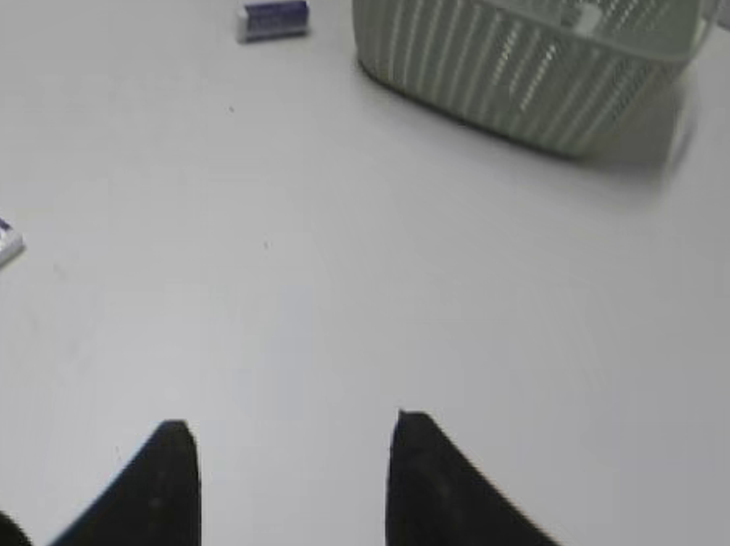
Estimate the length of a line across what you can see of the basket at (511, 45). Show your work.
True size ≈ 19.4 cm
Edges: (358, 62), (692, 62)
Size in the image = 692 - 358 = 334 px
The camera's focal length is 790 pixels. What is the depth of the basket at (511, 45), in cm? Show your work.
Distance = focal length * true size / size in the image = 790 * 19.4 / 334 = 45.9 cm
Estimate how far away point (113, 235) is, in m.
0.426
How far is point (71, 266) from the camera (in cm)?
41.3
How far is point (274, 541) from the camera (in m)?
0.349
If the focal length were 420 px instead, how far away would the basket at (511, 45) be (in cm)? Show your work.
Distance = focal length * true size / size in the image = 420 * 19.4 / 334 = 24.4 cm
